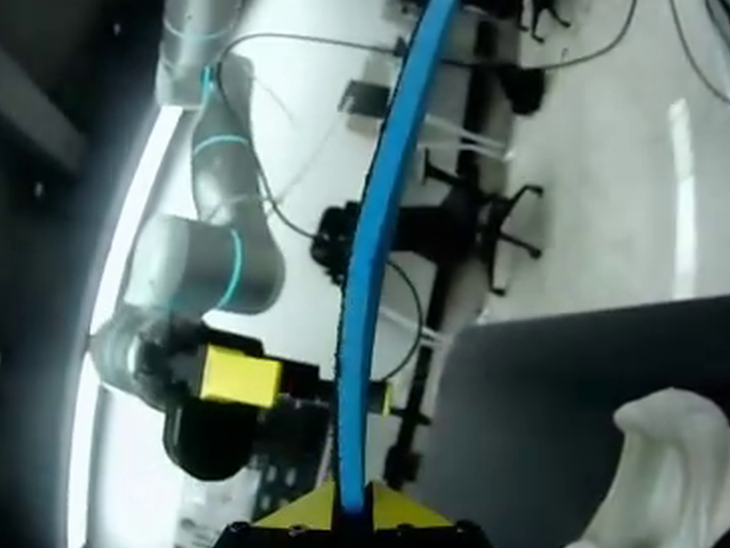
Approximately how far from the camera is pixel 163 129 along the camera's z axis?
2.761m

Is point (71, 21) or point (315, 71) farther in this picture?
point (315, 71)

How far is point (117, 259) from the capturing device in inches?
100.79

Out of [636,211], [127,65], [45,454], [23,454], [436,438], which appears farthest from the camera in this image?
[127,65]

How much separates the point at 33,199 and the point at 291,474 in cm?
270.7

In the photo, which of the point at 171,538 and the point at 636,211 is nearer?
the point at 636,211

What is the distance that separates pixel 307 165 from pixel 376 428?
2119 mm

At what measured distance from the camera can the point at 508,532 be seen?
45.7 cm

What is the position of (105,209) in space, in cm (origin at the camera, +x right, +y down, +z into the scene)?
(-199.6, -55.2, 282.5)

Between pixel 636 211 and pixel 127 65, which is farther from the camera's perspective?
pixel 127 65

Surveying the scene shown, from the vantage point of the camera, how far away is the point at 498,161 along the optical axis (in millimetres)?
2900

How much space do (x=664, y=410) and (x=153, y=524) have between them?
366.5 cm

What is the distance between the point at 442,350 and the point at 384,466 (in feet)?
3.279

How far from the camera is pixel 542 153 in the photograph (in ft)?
7.484

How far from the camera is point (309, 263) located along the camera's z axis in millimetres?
3136

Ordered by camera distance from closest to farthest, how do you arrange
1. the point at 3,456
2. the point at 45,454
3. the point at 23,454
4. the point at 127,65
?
the point at 3,456 → the point at 23,454 → the point at 45,454 → the point at 127,65

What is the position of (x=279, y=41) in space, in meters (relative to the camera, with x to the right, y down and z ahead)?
(-0.767, -2.194, 3.481)

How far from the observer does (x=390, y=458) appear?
9.050 feet

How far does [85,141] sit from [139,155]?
18.05 inches

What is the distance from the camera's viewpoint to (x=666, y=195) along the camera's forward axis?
1.216 m

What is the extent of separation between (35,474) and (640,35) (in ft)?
15.726

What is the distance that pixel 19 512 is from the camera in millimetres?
2093

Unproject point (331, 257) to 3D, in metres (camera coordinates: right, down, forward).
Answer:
(-0.236, -0.116, 3.032)
